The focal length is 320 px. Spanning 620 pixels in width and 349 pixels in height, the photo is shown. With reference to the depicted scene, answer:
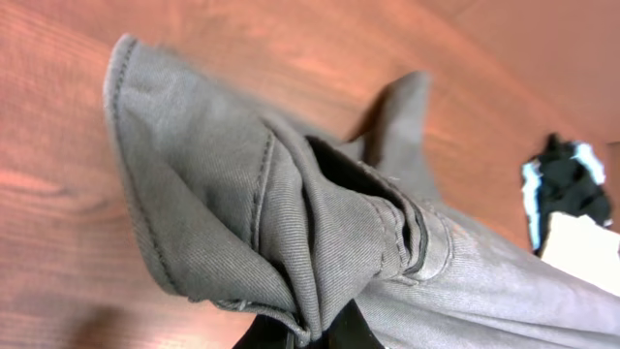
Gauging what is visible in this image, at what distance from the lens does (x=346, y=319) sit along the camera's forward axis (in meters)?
0.064

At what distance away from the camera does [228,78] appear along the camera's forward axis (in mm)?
413

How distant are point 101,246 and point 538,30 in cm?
80.5

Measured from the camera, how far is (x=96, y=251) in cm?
32.3

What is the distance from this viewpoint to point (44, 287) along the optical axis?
300 millimetres

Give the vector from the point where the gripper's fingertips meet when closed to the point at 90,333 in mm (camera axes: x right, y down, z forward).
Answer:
(-220, 125, 216)

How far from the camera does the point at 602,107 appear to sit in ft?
2.498

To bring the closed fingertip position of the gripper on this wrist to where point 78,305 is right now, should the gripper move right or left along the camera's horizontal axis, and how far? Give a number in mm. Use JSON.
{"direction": "left", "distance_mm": 231}

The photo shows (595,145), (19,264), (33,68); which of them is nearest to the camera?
(19,264)

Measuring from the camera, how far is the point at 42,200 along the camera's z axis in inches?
12.14

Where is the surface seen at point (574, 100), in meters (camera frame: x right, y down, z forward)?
(0.647, -0.185, 0.763)

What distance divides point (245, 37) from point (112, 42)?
0.161m

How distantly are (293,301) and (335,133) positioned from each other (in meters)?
0.413

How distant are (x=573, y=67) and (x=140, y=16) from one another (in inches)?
32.46

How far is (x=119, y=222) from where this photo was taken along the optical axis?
336mm

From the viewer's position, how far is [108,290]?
32.3 cm

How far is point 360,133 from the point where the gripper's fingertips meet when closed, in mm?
426

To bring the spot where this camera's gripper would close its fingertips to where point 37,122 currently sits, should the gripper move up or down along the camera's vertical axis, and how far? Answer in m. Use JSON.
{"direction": "up", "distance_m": 0.087}

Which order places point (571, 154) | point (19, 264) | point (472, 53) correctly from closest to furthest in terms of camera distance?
point (19, 264) < point (472, 53) < point (571, 154)

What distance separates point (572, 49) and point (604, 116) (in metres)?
0.291

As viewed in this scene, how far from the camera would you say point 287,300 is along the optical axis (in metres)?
0.077

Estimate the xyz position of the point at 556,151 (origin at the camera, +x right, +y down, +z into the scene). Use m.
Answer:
(0.571, -0.056, 0.724)

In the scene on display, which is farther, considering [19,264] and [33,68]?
[33,68]

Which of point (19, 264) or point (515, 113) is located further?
point (515, 113)

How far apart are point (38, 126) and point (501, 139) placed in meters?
0.774

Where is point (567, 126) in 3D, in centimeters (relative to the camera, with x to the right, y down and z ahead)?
(66.7, -12.8, 81.1)
